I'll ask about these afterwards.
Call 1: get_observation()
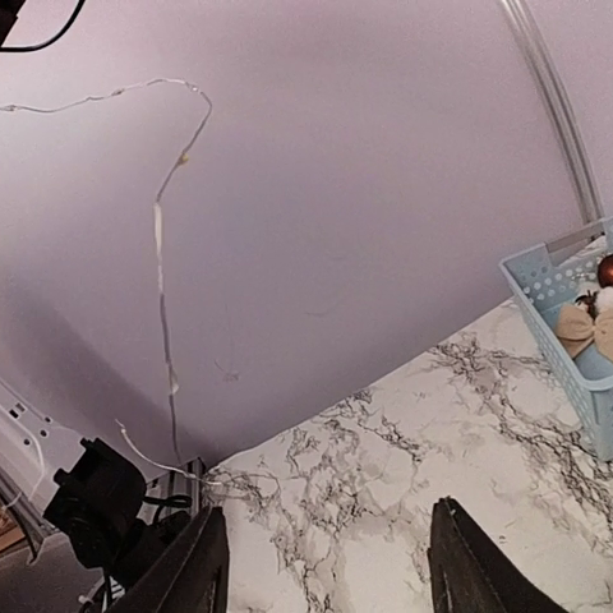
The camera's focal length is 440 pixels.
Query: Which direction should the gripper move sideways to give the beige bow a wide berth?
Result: Left.
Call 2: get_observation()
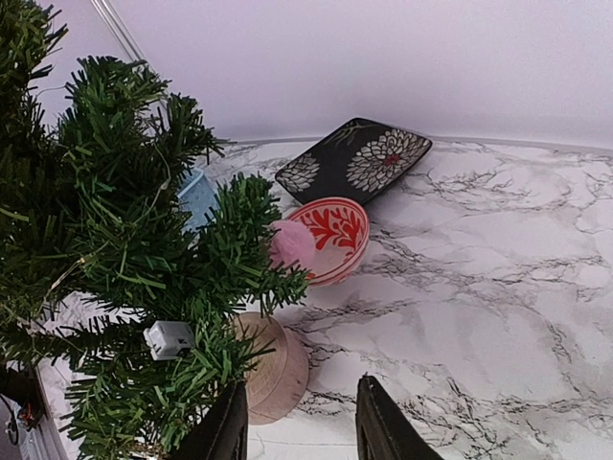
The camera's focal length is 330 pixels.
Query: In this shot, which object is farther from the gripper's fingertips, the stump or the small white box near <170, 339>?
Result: The stump.
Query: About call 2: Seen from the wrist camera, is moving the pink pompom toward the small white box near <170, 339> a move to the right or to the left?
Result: Left.
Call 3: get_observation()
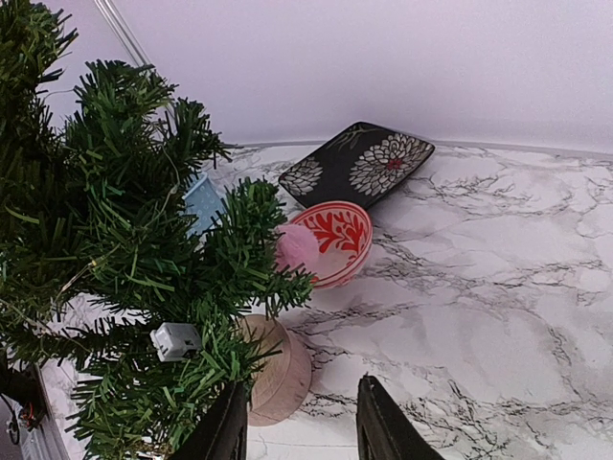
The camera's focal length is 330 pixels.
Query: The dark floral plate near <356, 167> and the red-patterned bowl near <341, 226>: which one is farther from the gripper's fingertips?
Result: The dark floral plate.
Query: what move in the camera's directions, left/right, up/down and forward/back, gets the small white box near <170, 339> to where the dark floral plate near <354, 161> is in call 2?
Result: Right: 155 mm / up: 162 mm / forward: 343 mm.
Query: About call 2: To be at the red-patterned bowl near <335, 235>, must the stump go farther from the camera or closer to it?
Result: Farther.
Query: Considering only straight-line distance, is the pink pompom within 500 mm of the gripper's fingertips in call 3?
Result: Yep.
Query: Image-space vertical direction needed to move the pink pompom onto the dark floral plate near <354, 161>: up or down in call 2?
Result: Up.
